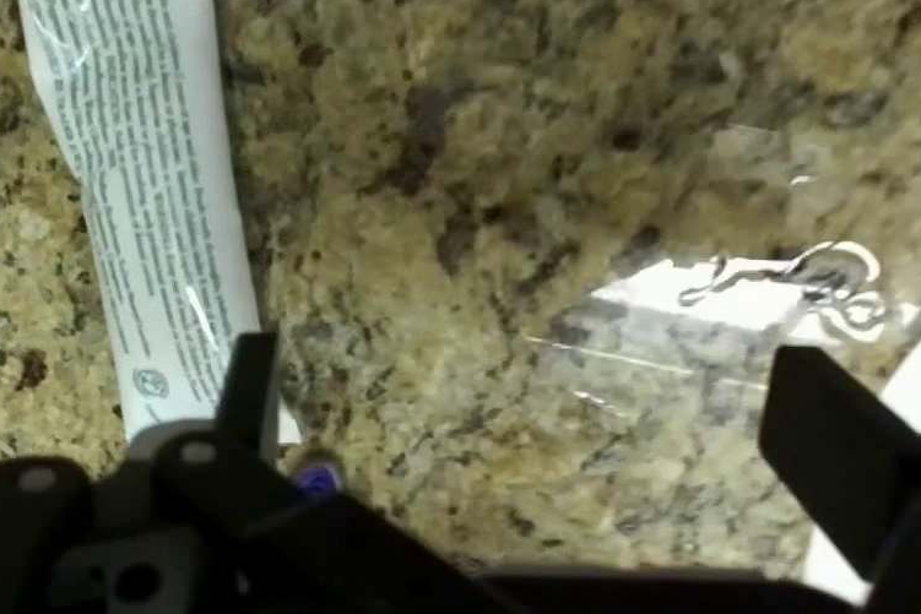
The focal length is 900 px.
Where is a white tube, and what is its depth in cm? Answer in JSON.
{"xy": [144, 140], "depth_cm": 21.9}
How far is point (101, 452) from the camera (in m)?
0.27
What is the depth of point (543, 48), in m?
0.21
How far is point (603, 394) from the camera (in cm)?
23.2
